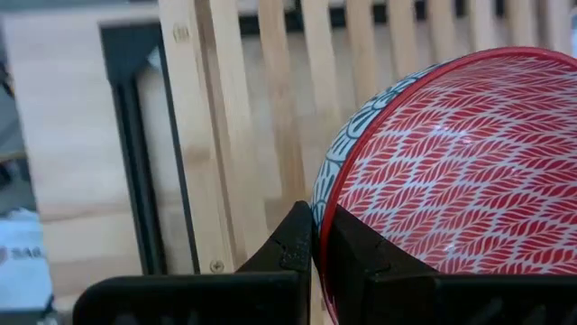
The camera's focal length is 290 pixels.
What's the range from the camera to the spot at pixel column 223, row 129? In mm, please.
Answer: around 187 mm
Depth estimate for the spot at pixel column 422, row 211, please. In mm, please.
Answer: around 132 mm
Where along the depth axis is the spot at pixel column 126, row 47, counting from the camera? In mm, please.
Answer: around 305 mm
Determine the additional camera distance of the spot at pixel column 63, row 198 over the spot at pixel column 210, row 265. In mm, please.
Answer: around 140 mm
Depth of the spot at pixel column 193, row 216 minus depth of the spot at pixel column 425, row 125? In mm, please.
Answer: around 62 mm
